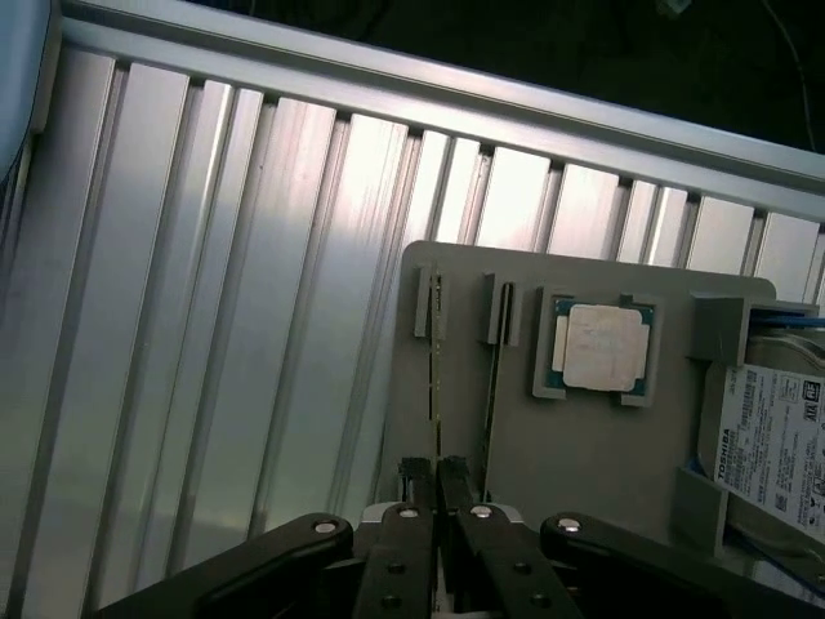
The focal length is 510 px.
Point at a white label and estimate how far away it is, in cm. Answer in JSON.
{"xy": [771, 428], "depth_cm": 21.9}
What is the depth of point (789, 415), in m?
0.210
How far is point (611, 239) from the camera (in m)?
0.284
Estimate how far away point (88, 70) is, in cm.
26.7
